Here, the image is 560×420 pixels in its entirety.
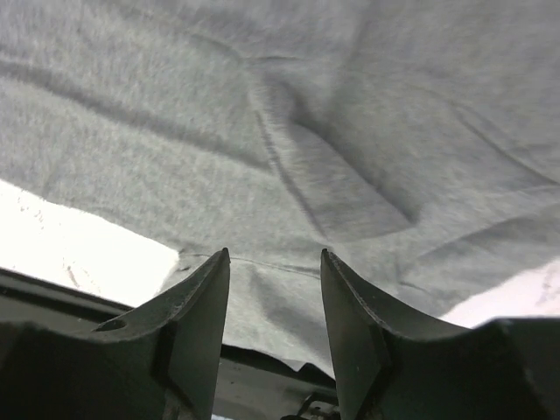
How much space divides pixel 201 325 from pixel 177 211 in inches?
6.42

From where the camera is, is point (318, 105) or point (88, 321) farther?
point (88, 321)

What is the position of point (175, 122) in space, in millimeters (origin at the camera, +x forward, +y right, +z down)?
(207, -62, -53)

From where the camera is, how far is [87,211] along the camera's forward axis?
25.5cm

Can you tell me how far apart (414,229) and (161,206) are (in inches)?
7.01

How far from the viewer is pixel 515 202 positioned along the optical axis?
0.702ft

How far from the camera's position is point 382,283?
26.5 cm

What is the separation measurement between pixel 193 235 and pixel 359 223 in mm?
121

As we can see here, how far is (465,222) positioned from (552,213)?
0.172 ft

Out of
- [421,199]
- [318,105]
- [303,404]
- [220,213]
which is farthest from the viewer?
[303,404]

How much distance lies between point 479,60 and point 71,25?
0.703 feet

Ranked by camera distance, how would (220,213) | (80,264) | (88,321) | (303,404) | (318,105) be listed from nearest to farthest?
(318,105) < (220,213) < (80,264) < (88,321) < (303,404)

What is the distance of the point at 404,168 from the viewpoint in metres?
0.21

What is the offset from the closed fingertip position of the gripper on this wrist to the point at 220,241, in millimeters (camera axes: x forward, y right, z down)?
(106, -41, 2)

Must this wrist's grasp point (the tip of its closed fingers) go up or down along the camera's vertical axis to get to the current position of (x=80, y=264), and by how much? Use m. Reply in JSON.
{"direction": "down", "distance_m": 0.025}

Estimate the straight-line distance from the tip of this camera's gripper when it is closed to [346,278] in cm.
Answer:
4.7

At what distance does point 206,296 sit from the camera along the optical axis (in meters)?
0.10

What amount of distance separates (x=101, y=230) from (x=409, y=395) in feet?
0.86

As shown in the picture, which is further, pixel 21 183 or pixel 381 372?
pixel 21 183

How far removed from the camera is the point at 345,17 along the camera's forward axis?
0.17 meters

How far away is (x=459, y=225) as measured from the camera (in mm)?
229

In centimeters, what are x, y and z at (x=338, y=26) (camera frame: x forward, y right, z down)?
(17.0, 3.0, -9.2)

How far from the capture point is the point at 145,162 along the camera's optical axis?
225mm

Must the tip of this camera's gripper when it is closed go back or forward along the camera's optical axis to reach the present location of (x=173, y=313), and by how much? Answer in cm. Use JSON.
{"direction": "back", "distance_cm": 6.7}

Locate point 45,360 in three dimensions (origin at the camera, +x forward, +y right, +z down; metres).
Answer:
(0.037, -0.026, 0.016)

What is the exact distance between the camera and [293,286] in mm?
277

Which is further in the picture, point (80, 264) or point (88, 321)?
point (88, 321)
